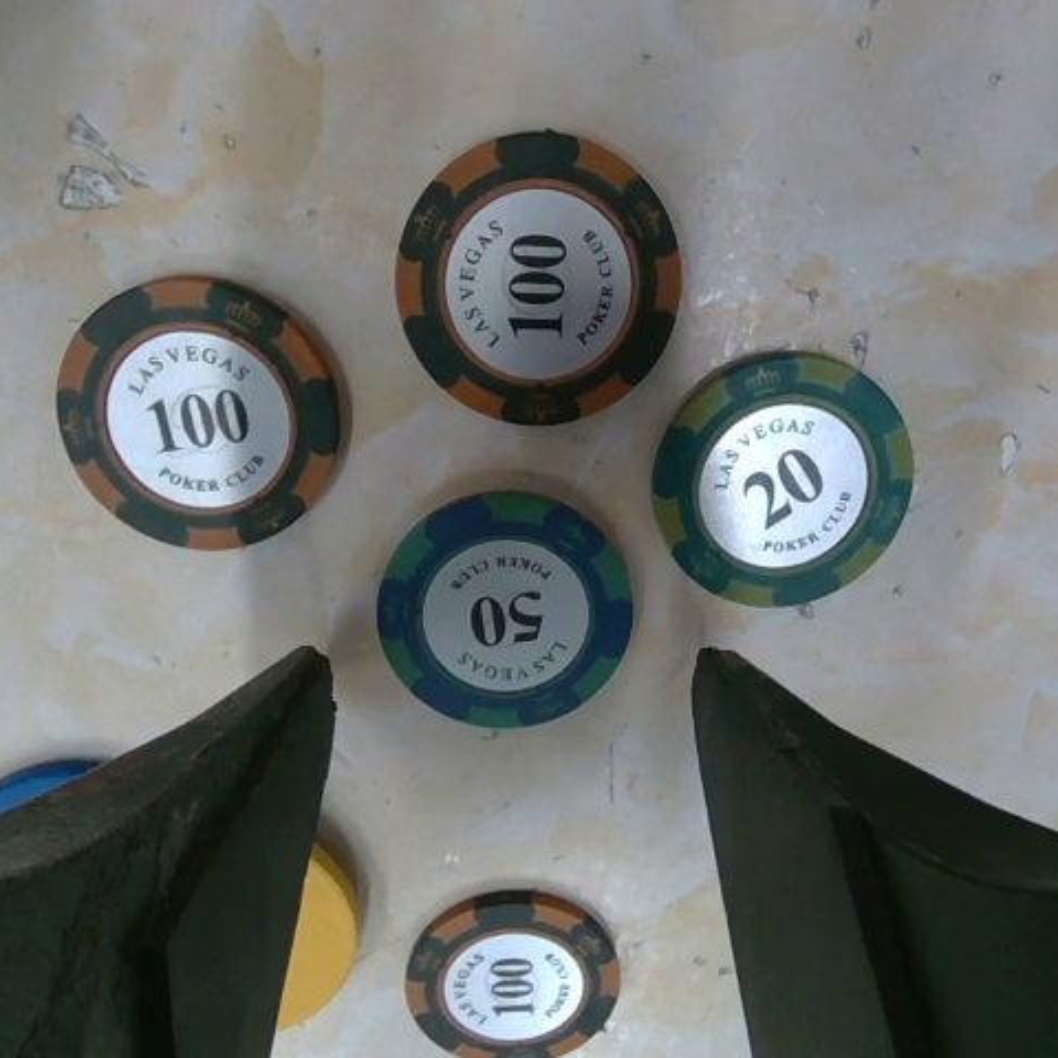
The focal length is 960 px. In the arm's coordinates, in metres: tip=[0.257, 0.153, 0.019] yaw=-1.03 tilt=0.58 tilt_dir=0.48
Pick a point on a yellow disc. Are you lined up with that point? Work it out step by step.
Yellow disc: at (331, 909)
Spot straight below the gripper: (517, 655)
Gap right in the picture ≈ -0.032 m
Gap up in the picture ≈ -0.046 m
Picture right, in the arm's axes = (cos(yaw), sin(yaw)) = (cos(-1.03), sin(-1.03)) = (0.515, -0.857)
Picture up, in the arm's axes = (-sin(yaw), cos(yaw)) = (0.857, 0.515)
Move = gap right × picture right + gap up × picture up = -0.032 × (0.515, -0.857) + (-0.046) × (0.857, 0.515) = (-0.056, 0.004) m
Target = tip + move = (0.257, 0.153) + (-0.056, 0.004) = (0.201, 0.157) m
Distance to move = √((-0.056)² + 0.004²) = 0.056 m
Lined up (within 0.02 m)? 0.056 ≥ 0.02, so no
